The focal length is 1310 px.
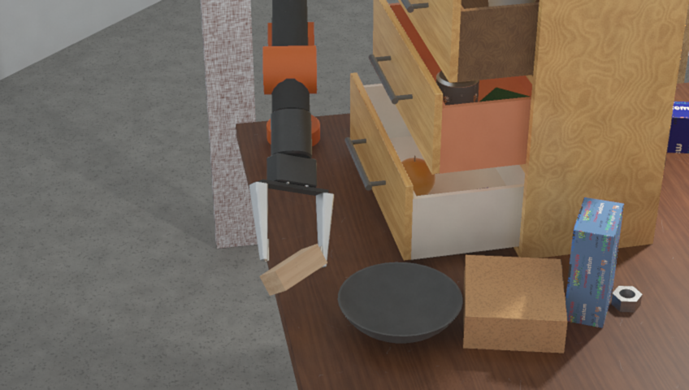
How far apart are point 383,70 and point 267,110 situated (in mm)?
2154

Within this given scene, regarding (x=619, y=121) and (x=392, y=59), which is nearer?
(x=619, y=121)

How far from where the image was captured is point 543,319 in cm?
186.9

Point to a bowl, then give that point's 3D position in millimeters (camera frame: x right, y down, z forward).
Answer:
(400,301), at (85, 162, 1996)

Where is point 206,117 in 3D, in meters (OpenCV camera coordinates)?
(-0.454, -0.256, 4.333)

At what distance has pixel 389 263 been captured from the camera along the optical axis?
200.9 cm

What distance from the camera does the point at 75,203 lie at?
387.9 cm

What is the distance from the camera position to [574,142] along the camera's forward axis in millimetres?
2002

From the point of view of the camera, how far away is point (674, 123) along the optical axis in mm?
2358

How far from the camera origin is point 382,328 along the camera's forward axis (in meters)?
1.94

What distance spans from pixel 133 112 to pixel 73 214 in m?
0.63

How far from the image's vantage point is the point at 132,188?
3.95 metres

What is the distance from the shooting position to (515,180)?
7.251 ft

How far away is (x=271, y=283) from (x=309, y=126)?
249 millimetres

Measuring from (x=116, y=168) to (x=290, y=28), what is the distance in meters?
2.09

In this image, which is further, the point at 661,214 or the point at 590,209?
the point at 661,214

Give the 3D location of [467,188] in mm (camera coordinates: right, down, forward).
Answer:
(211, -10, 2254)

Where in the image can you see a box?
(513, 304)

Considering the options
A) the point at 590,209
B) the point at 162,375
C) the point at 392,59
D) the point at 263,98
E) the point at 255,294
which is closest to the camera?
the point at 590,209
